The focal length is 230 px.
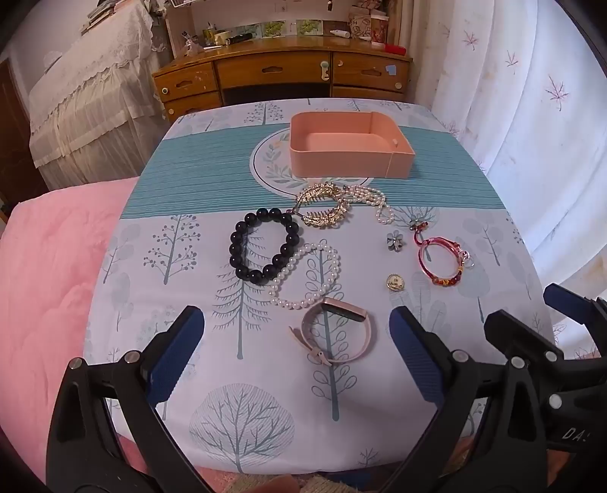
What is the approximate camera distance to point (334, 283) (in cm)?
24.1

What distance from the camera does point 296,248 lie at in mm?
267

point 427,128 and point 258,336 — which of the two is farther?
point 427,128

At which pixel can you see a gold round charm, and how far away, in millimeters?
[395,281], 234 millimeters

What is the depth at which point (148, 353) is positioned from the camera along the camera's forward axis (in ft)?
0.222

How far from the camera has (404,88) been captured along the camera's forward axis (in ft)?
2.646

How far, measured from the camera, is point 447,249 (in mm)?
255

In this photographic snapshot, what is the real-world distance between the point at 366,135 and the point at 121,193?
2.220 ft

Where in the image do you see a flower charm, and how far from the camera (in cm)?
(395, 239), 26.1 cm

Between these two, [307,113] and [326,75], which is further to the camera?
[326,75]

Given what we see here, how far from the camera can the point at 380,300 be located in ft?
0.743

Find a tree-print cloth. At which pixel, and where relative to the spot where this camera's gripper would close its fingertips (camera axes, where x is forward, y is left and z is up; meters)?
(265, 398), offset (0.048, 0.030, -0.113)

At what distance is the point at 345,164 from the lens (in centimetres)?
31.1

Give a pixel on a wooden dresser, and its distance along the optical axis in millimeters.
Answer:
(285, 76), 829 millimeters

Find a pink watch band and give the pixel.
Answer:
[336, 330]

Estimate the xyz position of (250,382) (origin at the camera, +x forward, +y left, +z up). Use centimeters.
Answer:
(18.7, 4.4, -13.5)

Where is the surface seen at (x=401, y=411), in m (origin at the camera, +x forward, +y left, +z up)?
(0.160, -0.098, -0.163)

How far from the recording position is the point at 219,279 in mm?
249

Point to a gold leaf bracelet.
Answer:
(323, 206)

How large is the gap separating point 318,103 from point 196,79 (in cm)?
73.5

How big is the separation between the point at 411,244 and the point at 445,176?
176 millimetres

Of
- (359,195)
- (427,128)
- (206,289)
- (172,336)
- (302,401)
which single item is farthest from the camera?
(427,128)

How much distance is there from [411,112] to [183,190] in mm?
537
